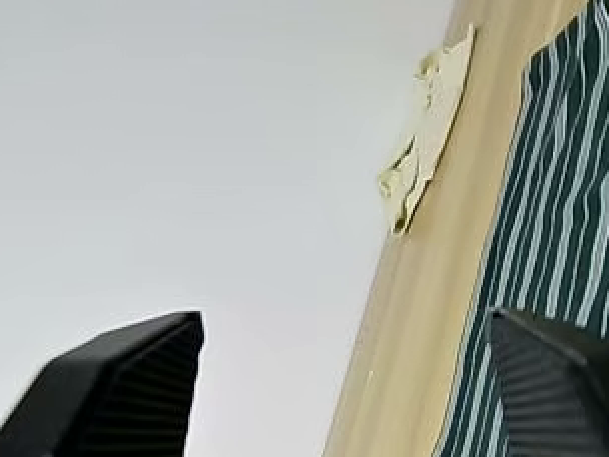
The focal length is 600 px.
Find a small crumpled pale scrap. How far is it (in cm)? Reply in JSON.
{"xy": [422, 126], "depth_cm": 73.2}
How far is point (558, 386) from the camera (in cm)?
7.5
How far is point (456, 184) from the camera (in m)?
0.536
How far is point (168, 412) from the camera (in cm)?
8.5
